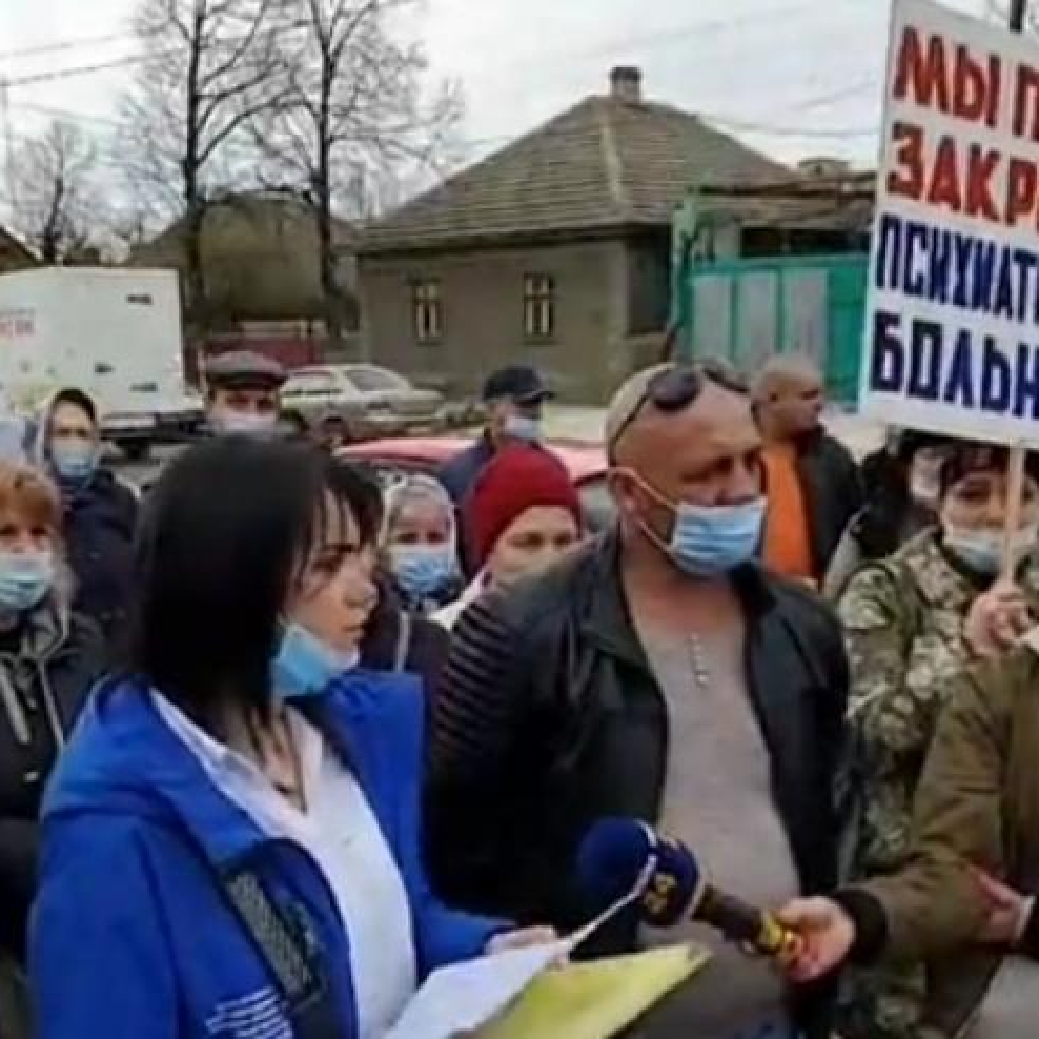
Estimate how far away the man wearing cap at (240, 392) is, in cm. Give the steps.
Endpoints: (245, 350), (245, 432)
Physical span: about 28.6 cm
Span in pixels = 432 - 350 = 82 px
Focal length: about 2060 px
Depth = focal length * physical span / span in pixels = 2060 * 28.6 / 82 = 718.5 cm
